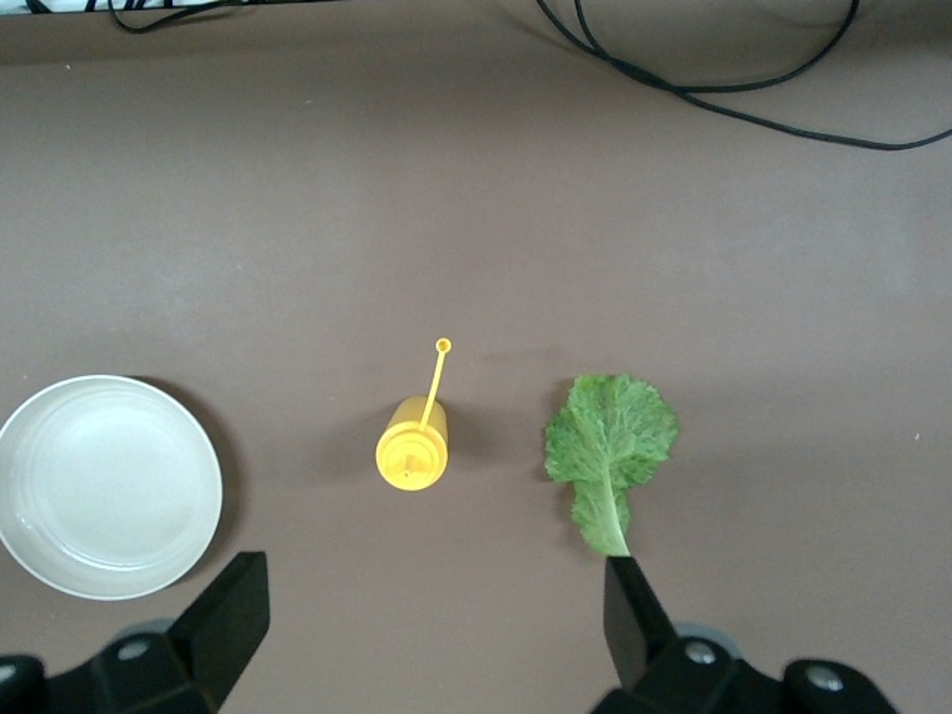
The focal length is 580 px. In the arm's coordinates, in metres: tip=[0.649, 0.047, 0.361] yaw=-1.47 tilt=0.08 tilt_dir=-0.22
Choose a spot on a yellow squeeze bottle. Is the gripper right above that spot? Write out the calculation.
Yellow squeeze bottle: at (411, 446)
Spot straight below the gripper: (454, 410)
Offset right in the image ≈ -0.026 m
Offset up in the image ≈ -0.003 m
Image right, in the arm's axes = (cos(yaw), sin(yaw)) = (cos(-1.47), sin(-1.47)) = (0.101, -0.995)
Image up, in the arm's axes = (-sin(yaw), cos(yaw)) = (0.995, 0.101)
Move = offset right × image right + offset up × image up = -0.026 × (0.101, -0.995) + (-0.003) × (0.995, 0.101) = (-0.006, 0.026) m
Goal = tip + move = (0.649, 0.047) + (-0.006, 0.026) = (0.643, 0.073) m
Distance to move = √((-0.006)² + 0.026²) = 0.027 m
Lined up (within 0.02 m)? 0.027 ≥ 0.02, so no
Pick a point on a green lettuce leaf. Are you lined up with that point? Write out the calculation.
Green lettuce leaf: at (613, 432)
Spot straight below the gripper: (454, 410)
Offset right in the image ≈ 0.142 m
Offset up in the image ≈ -0.019 m
Image right, in the arm's axes = (cos(yaw), sin(yaw)) = (cos(-1.47), sin(-1.47)) = (0.101, -0.995)
Image up, in the arm's axes = (-sin(yaw), cos(yaw)) = (0.995, 0.101)
Move = offset right × image right + offset up × image up = 0.142 × (0.101, -0.995) + (-0.019) × (0.995, 0.101) = (-0.005, -0.143) m
Goal = tip + move = (0.649, 0.047) + (-0.005, -0.143) = (0.644, -0.096) m
Distance to move = √((-0.005)² + (-0.143)²) = 0.143 m
Lined up (within 0.02 m)? 0.143 ≥ 0.02, so no
